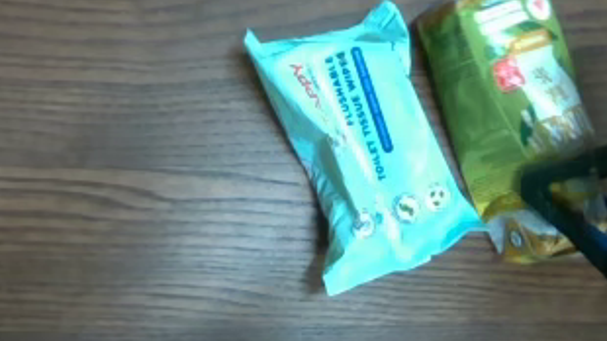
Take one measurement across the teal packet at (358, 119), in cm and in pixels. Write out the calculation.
Actual size ≈ 11.5 cm
Edge pixels: (329, 32), (408, 270)
Size in the image = √((408 − 329)² + (270 − 32)²) = 251 px
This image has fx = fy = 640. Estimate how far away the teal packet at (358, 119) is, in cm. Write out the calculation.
Distance = focal length × actual size / size in the image = 640 × 11.5 / 251 = 29.3 cm
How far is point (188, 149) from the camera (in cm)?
29.8
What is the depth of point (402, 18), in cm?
31.0
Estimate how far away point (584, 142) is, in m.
0.293
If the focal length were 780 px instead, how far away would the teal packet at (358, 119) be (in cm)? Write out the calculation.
Distance = focal length × actual size / size in the image = 780 × 11.5 / 251 = 35.7 cm
